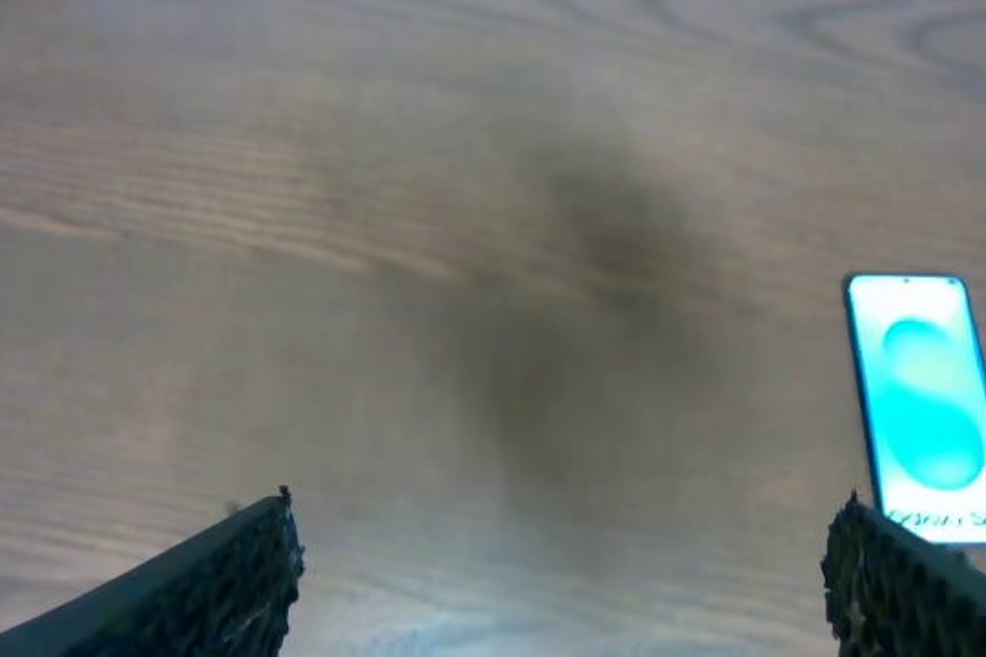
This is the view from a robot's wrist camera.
(1) How far is the phone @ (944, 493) displaced sideways from the gripper fingers in centimetres?
Solution: right 20.5 cm
(2) From the fingertips, how far forward (along the gripper axis) is the phone in centimetres?
Solution: approx. 18.0 cm
